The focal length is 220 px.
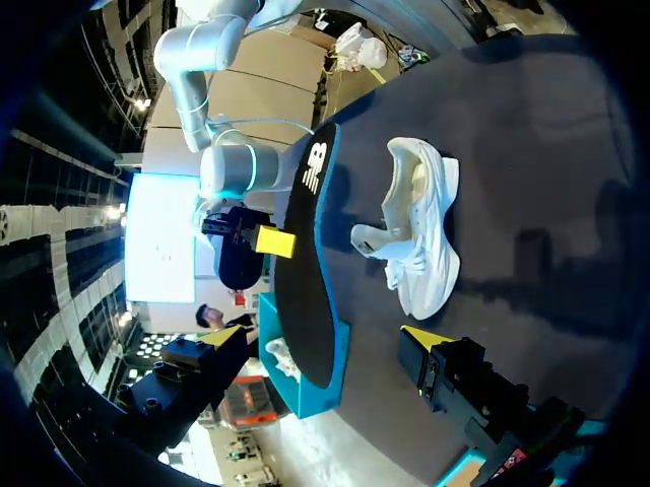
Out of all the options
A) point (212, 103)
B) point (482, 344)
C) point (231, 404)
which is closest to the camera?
point (482, 344)

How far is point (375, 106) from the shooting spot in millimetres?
462

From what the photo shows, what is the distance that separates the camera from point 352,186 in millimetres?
543

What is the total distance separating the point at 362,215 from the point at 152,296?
1684mm

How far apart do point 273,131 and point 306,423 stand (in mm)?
3629

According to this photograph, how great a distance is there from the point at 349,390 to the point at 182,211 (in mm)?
1679

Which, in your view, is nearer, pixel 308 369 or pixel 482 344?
pixel 308 369

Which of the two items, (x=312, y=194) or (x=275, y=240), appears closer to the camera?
(x=312, y=194)

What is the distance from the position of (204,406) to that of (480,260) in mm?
356

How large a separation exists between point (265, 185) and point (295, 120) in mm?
2210

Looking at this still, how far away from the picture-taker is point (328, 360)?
162mm

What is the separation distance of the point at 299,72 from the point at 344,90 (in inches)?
28.90

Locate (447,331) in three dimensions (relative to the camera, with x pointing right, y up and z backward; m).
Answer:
(0.211, -0.141, -0.302)

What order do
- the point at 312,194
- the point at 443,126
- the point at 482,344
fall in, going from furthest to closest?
the point at 443,126, the point at 482,344, the point at 312,194

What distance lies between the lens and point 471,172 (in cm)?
27.4

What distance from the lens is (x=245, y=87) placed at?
174.7 cm

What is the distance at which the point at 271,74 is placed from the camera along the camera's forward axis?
184.2 cm

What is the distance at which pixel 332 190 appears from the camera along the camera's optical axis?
24.55 inches

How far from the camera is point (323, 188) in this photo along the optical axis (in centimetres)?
16.5

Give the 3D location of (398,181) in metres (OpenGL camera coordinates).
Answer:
(0.121, 0.109, -0.319)

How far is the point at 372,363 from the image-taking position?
1.469 feet

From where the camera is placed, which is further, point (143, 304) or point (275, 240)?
point (143, 304)

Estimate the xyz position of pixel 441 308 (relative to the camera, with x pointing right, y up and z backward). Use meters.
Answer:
(0.202, -0.104, -0.319)
